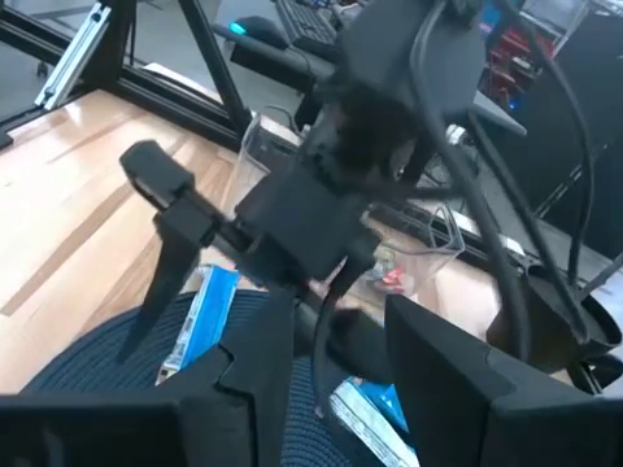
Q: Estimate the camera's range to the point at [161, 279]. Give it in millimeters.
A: 217 mm
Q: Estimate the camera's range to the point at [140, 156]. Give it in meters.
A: 0.210 m
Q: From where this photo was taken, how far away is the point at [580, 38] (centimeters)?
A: 337.8 cm
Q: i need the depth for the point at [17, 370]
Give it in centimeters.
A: 25.8 cm
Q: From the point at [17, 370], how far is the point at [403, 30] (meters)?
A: 0.294 m
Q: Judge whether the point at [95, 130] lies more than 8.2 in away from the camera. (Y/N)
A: Y
